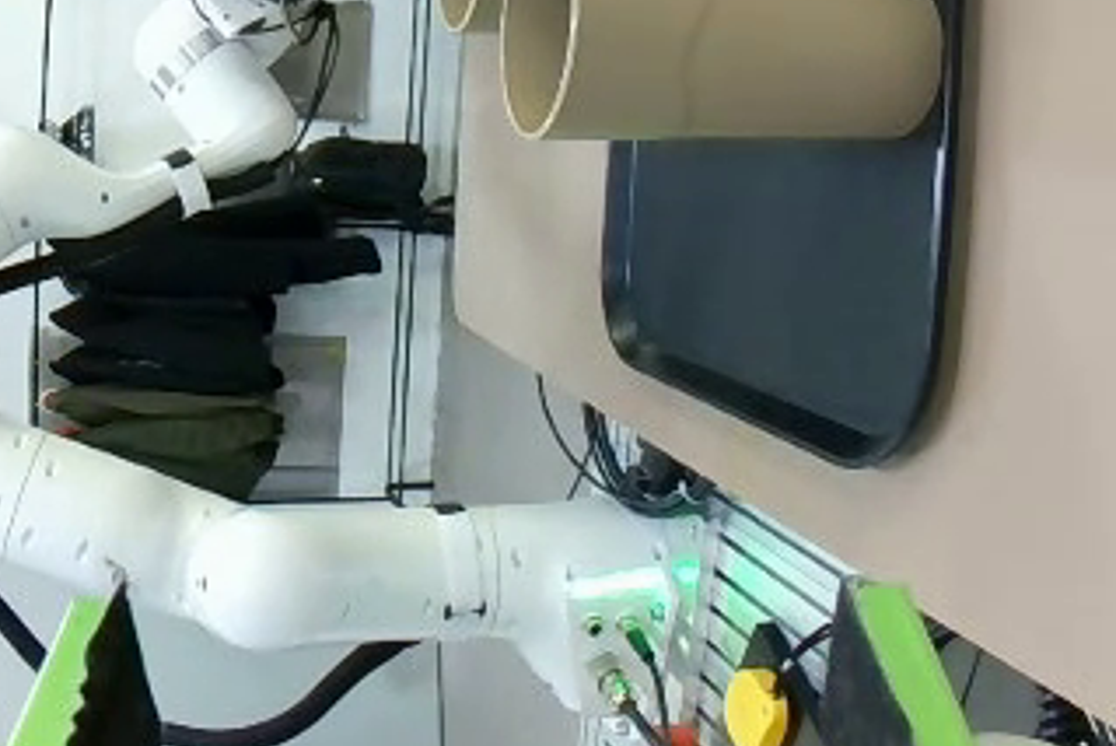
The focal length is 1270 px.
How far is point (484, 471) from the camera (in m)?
3.983
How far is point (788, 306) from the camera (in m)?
0.582
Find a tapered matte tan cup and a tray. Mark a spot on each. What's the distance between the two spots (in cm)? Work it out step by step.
Tapered matte tan cup: at (645, 29), depth ≈ 42.0 cm
Tray: at (771, 267), depth ≈ 60.3 cm
Gap across the image ≈ 11.9 cm
Depth gap = 60.3 - 42.0 = 18.3 cm
Straight-line distance = sqrt(gap across the image^2 + depth gap^2) = sqrt(11.9^2 + 18.3^2) = 21.8 cm
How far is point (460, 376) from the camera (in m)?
4.248
